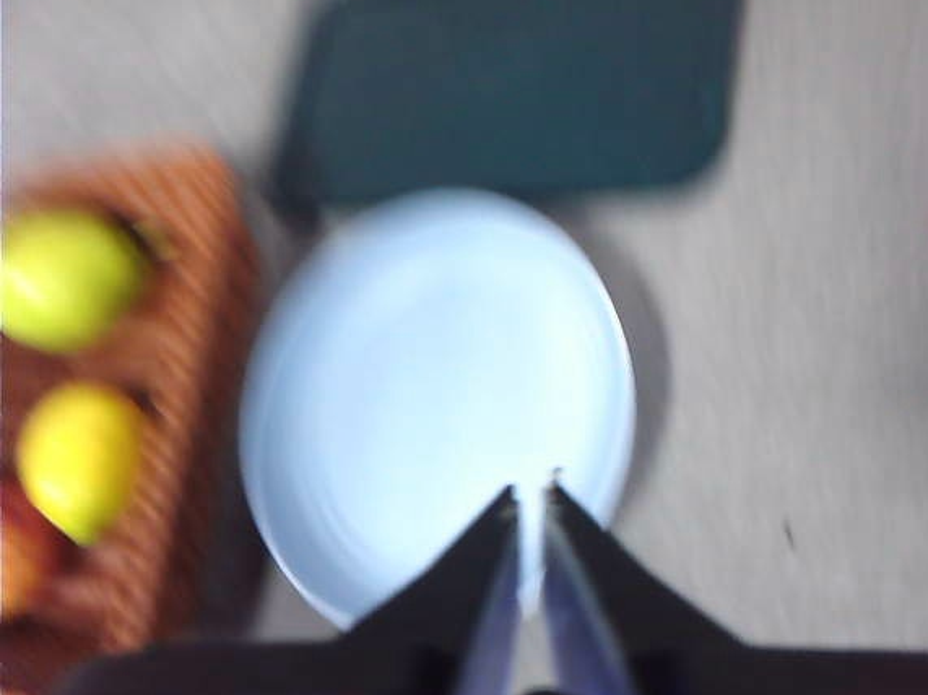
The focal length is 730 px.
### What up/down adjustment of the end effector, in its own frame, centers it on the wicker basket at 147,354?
76 millimeters down

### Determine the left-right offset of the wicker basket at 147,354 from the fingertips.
219 millimeters left

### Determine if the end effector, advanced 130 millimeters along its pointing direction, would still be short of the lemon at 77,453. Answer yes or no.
yes

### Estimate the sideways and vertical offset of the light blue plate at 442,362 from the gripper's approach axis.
44 millimeters left, 56 millimeters down

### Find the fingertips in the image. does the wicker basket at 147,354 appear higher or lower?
higher

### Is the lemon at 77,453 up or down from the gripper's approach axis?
down

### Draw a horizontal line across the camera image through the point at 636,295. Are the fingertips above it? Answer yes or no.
no

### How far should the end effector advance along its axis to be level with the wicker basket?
~287 millimeters

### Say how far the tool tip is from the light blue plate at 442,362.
~234 millimeters

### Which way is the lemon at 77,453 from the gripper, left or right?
left

